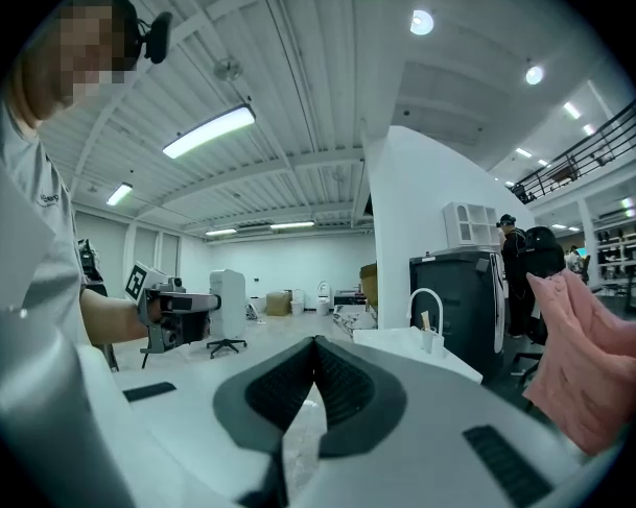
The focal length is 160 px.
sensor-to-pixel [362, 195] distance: 280cm
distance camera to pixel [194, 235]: 451cm
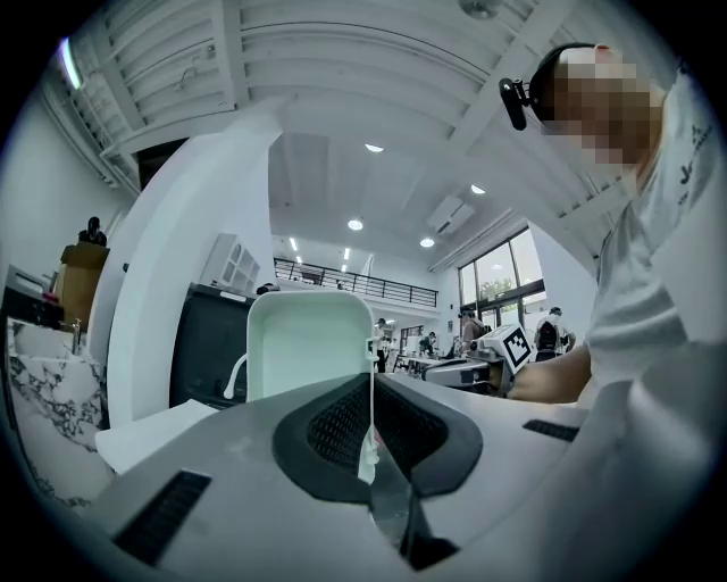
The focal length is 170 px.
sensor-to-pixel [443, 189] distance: 465cm
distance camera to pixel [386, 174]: 467cm
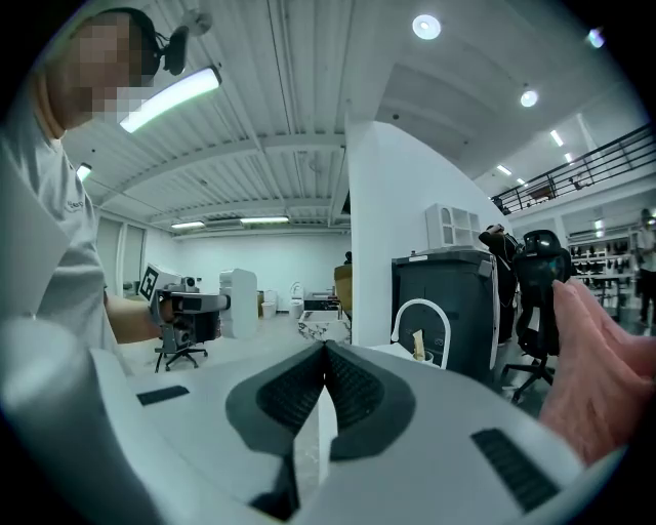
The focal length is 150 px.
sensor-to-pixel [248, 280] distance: 27cm
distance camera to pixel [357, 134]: 114cm
